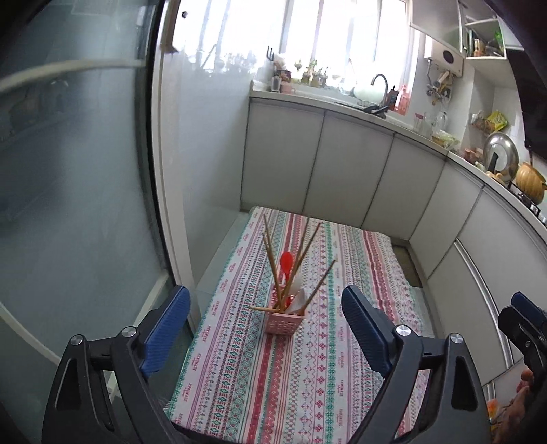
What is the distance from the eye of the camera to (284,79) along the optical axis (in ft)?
4.276

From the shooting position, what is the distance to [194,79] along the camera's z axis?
45.1 centimetres

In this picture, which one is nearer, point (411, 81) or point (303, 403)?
point (303, 403)

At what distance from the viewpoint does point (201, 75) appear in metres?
0.477

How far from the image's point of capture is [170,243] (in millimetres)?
360

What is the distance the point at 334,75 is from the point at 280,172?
3.259ft

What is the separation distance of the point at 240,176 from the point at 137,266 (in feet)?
3.290

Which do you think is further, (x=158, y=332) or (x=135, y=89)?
(x=135, y=89)

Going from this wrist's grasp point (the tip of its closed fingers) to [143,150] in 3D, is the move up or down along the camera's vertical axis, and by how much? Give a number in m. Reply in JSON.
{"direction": "up", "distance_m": 0.146}

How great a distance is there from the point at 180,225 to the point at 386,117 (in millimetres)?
1668

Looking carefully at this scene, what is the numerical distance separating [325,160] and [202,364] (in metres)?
1.099

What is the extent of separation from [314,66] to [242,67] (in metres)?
0.892

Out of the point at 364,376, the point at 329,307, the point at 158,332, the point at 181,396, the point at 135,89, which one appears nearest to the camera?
the point at 158,332

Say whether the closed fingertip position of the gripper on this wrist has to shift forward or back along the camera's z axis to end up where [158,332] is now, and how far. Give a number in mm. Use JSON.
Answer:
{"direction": "back", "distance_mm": 57}

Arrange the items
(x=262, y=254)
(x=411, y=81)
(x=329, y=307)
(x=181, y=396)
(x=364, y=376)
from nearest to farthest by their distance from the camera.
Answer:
(x=181, y=396) < (x=364, y=376) < (x=329, y=307) < (x=262, y=254) < (x=411, y=81)

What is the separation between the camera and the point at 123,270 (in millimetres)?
257

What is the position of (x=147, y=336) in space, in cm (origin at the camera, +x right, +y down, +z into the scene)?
(-4.8, 4.3, 6.6)

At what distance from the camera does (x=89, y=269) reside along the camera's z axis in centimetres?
18.7

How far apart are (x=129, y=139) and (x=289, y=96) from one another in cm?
95.2

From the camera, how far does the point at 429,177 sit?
979 millimetres

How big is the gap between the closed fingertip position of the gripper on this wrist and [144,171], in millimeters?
248

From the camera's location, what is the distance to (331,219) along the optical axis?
130.2 cm

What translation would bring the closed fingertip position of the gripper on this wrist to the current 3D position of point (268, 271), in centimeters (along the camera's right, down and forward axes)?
(0.5, 8.2, 47.1)

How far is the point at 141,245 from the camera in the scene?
0.295 metres

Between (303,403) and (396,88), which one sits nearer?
(303,403)

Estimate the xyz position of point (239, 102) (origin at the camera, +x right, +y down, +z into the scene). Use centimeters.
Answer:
(-13.0, -59.8, 84.4)

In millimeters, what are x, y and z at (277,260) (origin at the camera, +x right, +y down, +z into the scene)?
(32, 92, 642)
